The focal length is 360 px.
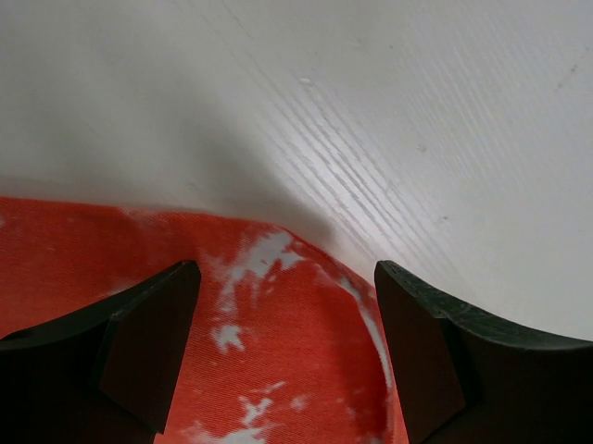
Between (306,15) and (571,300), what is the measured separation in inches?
8.91

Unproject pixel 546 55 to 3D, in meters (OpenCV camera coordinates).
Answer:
(0.115, -0.080, 0.166)

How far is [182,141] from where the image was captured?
0.14 meters

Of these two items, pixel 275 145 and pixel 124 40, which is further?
pixel 275 145

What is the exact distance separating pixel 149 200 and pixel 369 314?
11.4 centimetres

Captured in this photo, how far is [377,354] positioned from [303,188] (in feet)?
0.33

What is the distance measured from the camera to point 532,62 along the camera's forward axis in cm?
16.6

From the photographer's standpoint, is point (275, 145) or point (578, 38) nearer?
point (275, 145)

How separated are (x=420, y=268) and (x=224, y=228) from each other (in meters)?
0.10

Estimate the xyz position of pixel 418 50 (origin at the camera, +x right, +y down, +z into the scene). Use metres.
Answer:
(0.050, -0.074, 0.150)

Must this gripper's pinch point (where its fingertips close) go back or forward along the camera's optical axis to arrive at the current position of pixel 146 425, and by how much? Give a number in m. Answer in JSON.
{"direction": "back", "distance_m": 0.049}

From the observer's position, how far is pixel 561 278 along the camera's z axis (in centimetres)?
21.5

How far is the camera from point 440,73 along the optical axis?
15.6 cm

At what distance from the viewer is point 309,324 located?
173 mm

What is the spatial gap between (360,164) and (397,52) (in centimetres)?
4.8

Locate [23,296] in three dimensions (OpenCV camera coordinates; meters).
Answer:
(-0.104, 0.026, 0.136)

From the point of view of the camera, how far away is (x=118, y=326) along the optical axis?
85mm

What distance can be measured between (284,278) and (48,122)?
10.7cm

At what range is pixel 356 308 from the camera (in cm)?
17.7

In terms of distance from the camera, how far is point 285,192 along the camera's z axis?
154mm

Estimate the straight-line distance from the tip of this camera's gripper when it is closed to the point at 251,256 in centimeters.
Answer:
1.6

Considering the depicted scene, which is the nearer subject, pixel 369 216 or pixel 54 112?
pixel 54 112

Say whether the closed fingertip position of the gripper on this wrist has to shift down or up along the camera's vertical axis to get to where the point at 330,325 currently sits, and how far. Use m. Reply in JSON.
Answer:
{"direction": "down", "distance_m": 0.032}

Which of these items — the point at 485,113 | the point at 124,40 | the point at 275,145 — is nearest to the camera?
the point at 124,40

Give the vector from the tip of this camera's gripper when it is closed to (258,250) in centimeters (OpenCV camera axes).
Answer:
(-1.1, -0.6, 0.7)

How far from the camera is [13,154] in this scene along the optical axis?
124mm

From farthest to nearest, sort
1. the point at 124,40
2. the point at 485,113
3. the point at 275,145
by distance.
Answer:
1. the point at 485,113
2. the point at 275,145
3. the point at 124,40
